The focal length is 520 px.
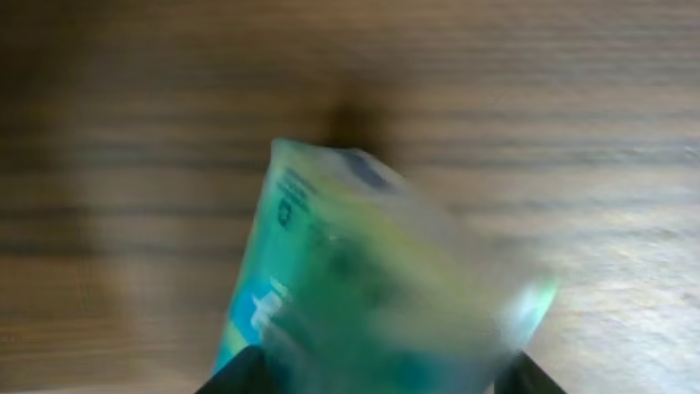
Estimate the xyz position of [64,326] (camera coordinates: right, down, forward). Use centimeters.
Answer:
(-6.8, 3.1, 12.7)

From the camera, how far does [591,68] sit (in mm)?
105

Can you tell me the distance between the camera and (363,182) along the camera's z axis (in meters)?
0.096

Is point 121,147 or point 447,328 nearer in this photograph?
point 447,328

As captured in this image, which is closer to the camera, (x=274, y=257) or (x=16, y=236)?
(x=274, y=257)

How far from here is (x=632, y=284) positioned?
4.92 inches

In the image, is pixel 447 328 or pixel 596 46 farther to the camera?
pixel 596 46

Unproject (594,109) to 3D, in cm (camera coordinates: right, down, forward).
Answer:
(5.3, -1.9, 10.8)

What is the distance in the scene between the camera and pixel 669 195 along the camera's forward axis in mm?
116

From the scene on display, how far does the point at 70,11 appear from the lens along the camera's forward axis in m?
0.099

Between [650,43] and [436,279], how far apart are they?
0.227ft

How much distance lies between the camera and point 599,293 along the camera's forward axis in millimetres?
126

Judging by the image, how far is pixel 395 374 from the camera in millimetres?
84

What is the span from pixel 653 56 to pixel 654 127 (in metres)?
0.016

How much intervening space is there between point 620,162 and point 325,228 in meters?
0.071

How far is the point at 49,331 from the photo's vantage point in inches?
5.00

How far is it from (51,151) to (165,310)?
0.044 metres

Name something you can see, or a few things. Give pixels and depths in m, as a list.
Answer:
- small teal-and-white packet [379,318]: 0.084 m
